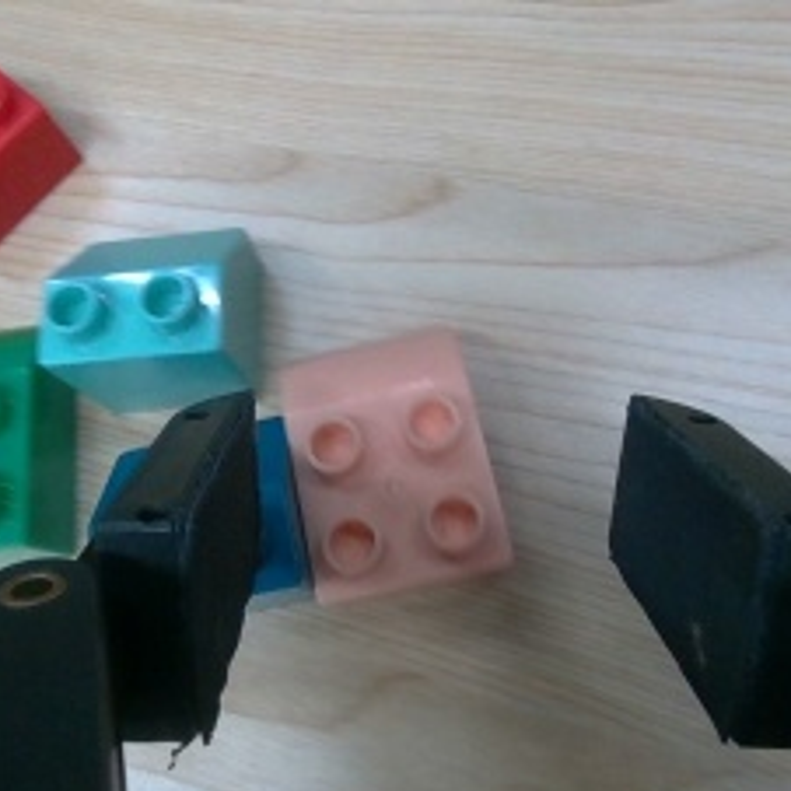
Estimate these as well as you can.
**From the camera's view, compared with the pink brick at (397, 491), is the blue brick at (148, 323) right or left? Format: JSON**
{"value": "left"}

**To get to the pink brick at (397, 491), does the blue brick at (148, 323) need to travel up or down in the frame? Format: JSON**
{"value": "down"}

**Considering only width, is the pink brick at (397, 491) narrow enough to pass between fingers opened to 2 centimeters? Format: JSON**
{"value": false}

